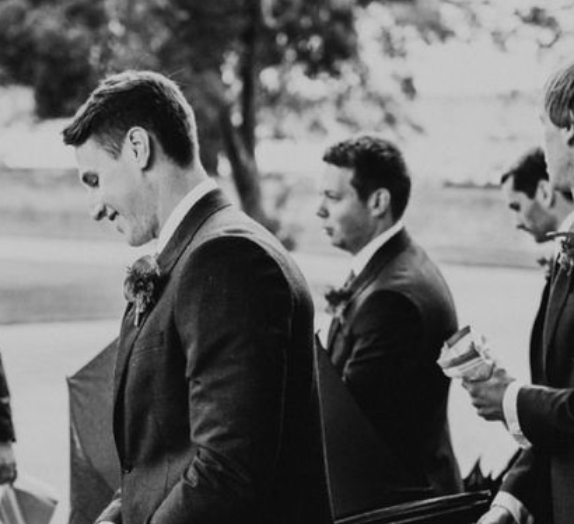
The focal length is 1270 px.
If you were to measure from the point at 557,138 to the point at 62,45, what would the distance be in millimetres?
13635

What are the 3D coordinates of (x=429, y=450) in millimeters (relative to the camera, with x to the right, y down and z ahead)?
(373, 495, 3425)

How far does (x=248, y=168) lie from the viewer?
59.0 ft

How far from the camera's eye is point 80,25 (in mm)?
15806

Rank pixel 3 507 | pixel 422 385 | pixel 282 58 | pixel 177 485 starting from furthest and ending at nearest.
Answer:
pixel 282 58 > pixel 3 507 > pixel 422 385 > pixel 177 485

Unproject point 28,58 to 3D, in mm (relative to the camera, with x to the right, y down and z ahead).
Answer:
(-3310, -2607, 15993)

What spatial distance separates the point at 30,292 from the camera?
745 inches

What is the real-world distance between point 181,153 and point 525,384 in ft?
2.98

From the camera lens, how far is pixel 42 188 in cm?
2420

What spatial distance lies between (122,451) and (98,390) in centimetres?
166

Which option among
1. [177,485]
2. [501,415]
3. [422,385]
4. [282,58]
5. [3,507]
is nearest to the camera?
[177,485]

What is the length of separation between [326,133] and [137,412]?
1751 cm

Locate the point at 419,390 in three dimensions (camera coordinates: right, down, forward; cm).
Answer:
(34, 33, 335)

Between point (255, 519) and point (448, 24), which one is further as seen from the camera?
point (448, 24)

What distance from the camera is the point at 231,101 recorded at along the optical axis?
17.9 metres

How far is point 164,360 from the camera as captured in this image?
2.11 metres

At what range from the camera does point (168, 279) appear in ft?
6.96

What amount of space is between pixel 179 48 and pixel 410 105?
5028 millimetres

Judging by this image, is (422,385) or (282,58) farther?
(282,58)

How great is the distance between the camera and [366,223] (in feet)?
11.7

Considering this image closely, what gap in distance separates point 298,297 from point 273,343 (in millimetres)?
129

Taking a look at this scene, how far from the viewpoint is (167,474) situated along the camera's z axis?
2.13 metres

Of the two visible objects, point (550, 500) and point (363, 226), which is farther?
point (363, 226)
